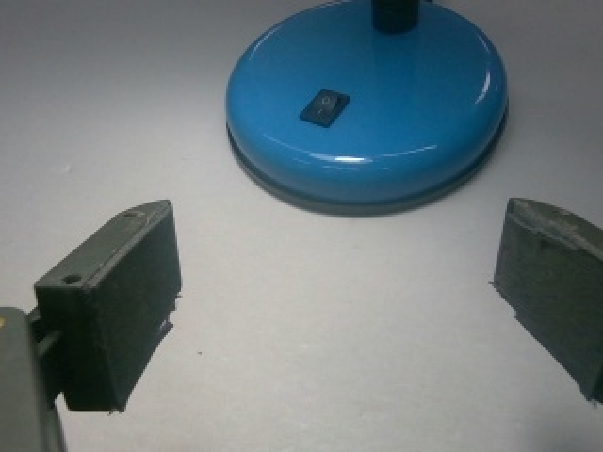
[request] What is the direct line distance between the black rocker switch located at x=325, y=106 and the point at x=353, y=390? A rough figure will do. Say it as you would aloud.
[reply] One hundred twenty millimetres.
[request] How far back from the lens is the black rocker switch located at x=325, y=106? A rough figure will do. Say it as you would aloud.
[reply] One hundred eighty-five millimetres.
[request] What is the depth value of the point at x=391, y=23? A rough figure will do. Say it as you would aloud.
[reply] Two hundred nine millimetres.
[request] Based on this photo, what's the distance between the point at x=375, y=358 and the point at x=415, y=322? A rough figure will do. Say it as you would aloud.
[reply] Twenty millimetres.
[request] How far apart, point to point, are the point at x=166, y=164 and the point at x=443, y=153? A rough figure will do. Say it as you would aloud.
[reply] One hundred thirty-eight millimetres.
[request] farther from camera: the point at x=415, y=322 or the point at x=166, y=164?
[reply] The point at x=166, y=164.
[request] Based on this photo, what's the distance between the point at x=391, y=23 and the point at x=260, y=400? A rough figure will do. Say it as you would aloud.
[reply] One hundred eighty-eight millimetres.
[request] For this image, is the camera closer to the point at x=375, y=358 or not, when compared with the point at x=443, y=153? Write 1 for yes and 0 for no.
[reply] 1
